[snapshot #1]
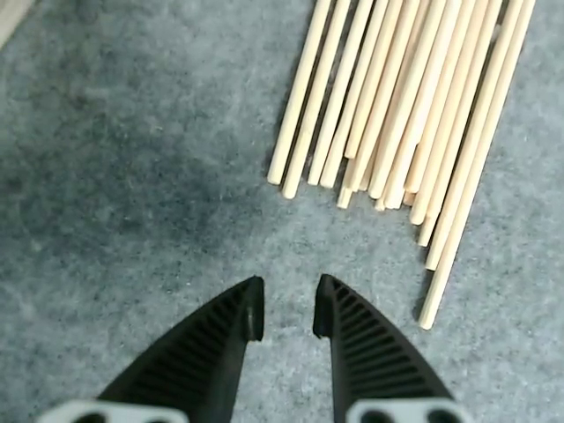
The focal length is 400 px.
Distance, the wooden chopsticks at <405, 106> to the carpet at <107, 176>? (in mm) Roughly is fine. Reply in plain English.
Straight-line distance, the wooden chopsticks at <405, 106> to the carpet at <107, 176>: 121 millimetres.
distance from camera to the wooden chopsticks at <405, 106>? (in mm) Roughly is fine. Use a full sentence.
The z-distance from the camera to the wooden chopsticks at <405, 106> is 163 millimetres.
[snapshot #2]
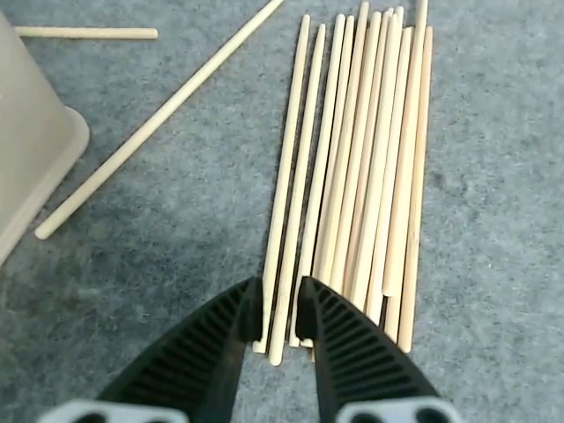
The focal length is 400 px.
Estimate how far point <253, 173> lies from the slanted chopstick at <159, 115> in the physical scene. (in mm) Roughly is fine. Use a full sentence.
In the real scene, the slanted chopstick at <159, 115> and point <253, 173> are separated by 55 millimetres, point to point.
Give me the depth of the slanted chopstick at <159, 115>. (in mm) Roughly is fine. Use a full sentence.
In camera coordinates, the slanted chopstick at <159, 115> has a depth of 198 millimetres.
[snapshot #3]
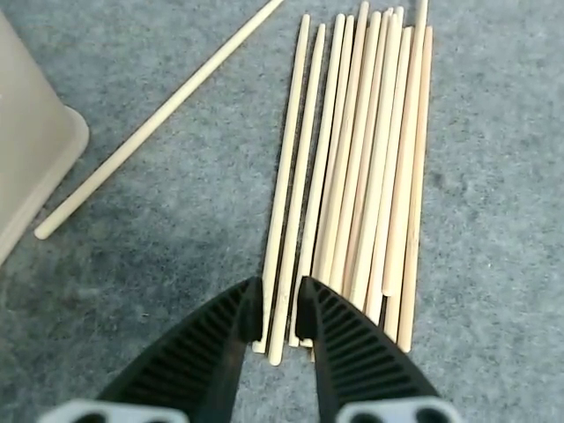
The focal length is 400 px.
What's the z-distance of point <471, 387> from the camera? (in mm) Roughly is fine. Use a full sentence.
From where the picture was taken, point <471, 387> is about 170 millimetres away.
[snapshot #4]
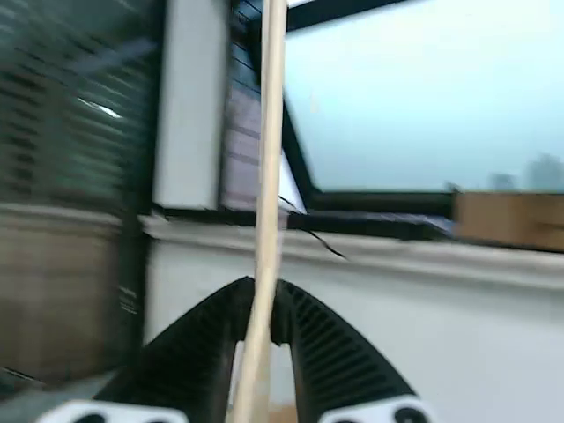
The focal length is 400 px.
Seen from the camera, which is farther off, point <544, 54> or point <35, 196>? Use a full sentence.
Depth comparison of point <544, 54> and point <35, 196>: the farther is point <35, 196>.
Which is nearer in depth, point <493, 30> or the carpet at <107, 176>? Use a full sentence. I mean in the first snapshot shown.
Point <493, 30> and the carpet at <107, 176> differ in depth, and the closer of them is the carpet at <107, 176>.
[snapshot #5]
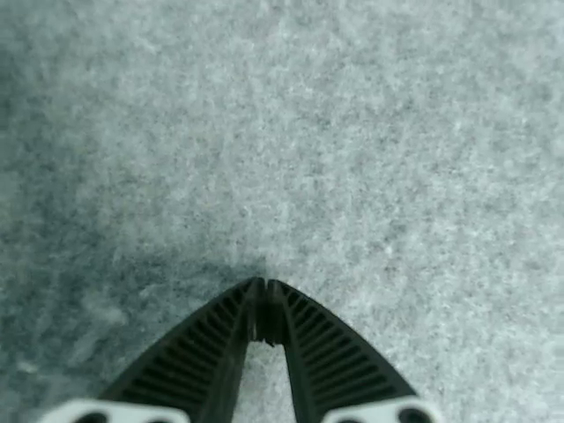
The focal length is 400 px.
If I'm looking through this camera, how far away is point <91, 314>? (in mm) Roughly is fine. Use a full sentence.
Point <91, 314> is at a depth of 118 millimetres.
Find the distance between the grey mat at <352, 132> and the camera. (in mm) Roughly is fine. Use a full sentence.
The estimated depth of the grey mat at <352, 132> from the camera is 131 millimetres.
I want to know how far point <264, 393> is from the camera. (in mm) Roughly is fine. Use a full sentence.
The camera is separated from point <264, 393> by 120 millimetres.
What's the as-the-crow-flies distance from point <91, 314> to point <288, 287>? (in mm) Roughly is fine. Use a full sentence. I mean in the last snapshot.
As the crow flies, point <91, 314> to point <288, 287> is 59 millimetres.
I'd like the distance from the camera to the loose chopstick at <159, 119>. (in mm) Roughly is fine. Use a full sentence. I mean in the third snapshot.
The camera depth at the loose chopstick at <159, 119> is 198 millimetres.
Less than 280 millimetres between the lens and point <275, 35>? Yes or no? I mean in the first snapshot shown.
Yes.
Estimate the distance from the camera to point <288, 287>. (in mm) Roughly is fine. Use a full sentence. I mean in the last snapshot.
Along the camera's viewing axis, point <288, 287> is 116 millimetres out.
